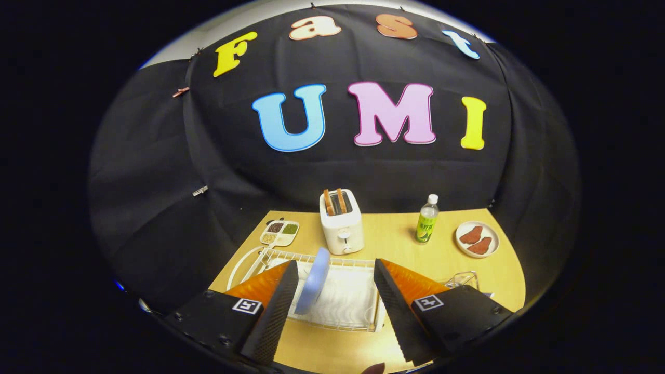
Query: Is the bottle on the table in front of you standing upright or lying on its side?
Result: Standing upright
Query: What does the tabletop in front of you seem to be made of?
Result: It seems to be made of light-coloured wood.
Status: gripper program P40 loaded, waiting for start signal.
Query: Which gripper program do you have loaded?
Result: Program P40
Query: How far is the light wooden table at (395,239) from where the picture was taken in mm?
Result: 577
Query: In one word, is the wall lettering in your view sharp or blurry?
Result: Sharp
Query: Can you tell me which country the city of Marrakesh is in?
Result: Marrakesh is in Morocco.
